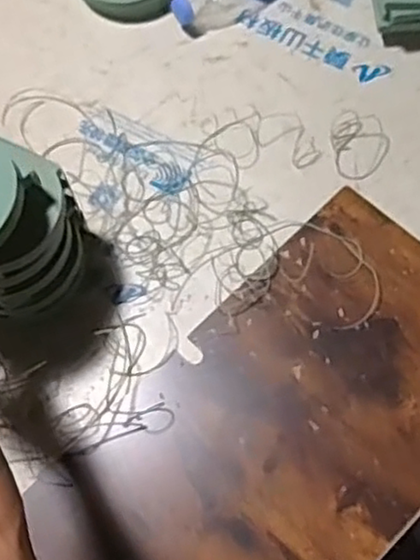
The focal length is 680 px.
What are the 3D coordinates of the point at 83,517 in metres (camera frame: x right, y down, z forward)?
(-0.136, 0.257, 0.713)

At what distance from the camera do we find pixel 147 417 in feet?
2.473

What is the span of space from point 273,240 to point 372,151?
0.570 feet

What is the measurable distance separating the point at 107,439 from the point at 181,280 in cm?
20.8

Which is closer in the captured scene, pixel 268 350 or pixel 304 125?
pixel 268 350

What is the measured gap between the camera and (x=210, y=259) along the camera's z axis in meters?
0.832

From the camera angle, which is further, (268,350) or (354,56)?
(354,56)

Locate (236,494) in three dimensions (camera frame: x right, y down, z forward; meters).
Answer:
(0.028, 0.232, 0.707)

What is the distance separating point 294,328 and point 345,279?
8.6cm

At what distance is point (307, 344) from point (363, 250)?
5.41 inches

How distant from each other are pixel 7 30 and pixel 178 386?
0.557 m

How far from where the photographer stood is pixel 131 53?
0.987 m

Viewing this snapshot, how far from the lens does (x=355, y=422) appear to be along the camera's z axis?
731mm

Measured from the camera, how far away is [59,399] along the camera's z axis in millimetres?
772

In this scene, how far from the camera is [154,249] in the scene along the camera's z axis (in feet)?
2.773

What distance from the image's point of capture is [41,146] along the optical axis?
0.919 meters

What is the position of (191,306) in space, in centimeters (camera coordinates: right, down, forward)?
(-2.1, 3.5, 80.9)

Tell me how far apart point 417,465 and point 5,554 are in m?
0.469

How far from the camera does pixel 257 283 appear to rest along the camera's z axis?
2.662ft

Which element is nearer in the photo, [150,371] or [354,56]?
[150,371]

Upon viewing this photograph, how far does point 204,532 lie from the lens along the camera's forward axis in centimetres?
69.1
